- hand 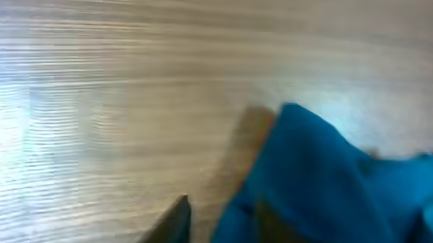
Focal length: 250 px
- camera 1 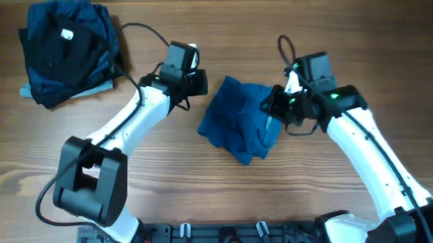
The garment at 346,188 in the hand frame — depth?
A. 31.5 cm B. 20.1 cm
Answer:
B. 20.1 cm
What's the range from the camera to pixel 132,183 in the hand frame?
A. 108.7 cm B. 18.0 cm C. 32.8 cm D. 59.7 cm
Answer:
B. 18.0 cm
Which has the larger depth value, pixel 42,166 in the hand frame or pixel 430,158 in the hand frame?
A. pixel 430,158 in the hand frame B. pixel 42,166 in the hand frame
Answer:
A. pixel 430,158 in the hand frame
